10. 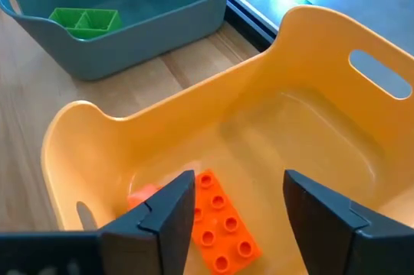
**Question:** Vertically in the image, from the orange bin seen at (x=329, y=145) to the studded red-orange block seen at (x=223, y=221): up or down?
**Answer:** down

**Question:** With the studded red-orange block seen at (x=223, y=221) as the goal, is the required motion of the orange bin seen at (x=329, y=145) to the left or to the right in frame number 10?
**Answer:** left

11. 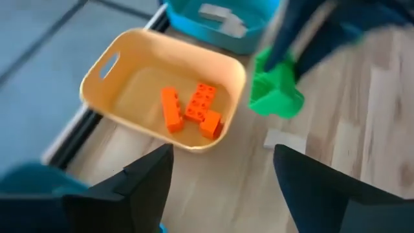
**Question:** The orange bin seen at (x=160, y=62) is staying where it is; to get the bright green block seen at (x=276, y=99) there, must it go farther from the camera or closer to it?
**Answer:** farther

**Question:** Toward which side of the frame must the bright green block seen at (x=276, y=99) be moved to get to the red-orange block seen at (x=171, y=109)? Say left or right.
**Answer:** left

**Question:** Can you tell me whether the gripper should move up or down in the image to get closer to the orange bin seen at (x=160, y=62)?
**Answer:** up

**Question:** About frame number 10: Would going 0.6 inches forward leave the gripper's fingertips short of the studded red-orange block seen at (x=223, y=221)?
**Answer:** yes

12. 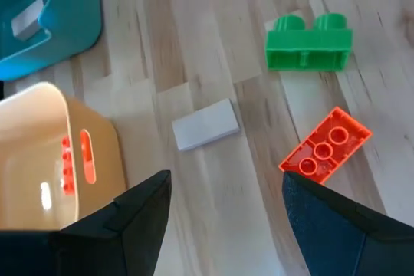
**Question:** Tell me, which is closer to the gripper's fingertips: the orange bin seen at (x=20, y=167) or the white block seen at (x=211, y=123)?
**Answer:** white block

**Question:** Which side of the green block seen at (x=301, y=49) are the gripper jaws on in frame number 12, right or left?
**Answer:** left

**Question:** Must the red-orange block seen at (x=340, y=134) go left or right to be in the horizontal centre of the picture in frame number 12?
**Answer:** left

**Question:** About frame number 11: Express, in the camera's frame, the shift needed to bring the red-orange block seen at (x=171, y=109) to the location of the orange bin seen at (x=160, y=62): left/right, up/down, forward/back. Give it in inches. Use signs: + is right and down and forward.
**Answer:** (-1.2, -3.3, 2.0)

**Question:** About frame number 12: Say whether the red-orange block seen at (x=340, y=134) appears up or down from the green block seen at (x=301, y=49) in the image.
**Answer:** down

